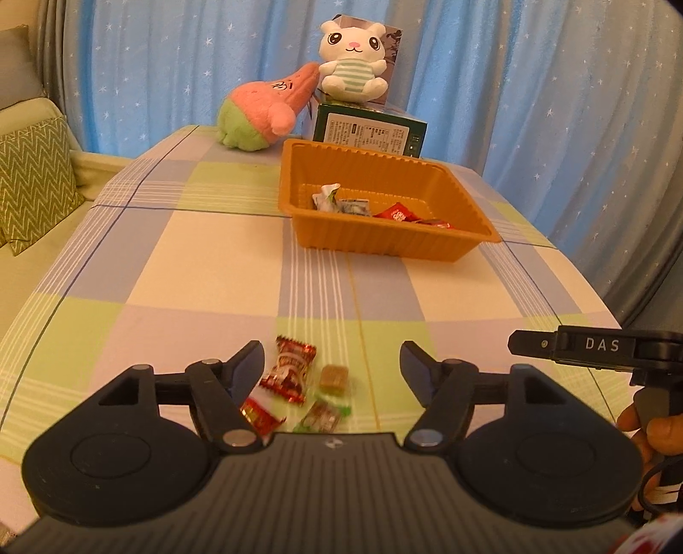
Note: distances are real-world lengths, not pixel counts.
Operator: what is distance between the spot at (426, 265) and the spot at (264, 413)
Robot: 275 millimeters
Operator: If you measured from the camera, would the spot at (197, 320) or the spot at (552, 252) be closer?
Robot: the spot at (197, 320)
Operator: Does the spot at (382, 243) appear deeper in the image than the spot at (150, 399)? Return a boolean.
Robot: true
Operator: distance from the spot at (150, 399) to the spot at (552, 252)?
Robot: 650 millimeters
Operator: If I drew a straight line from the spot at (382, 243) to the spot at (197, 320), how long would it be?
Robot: 220 millimeters
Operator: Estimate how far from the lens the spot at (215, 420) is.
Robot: 65 millimeters
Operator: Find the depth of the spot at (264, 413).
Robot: 198 millimeters
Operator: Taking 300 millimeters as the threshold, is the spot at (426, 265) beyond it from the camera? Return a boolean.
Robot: true
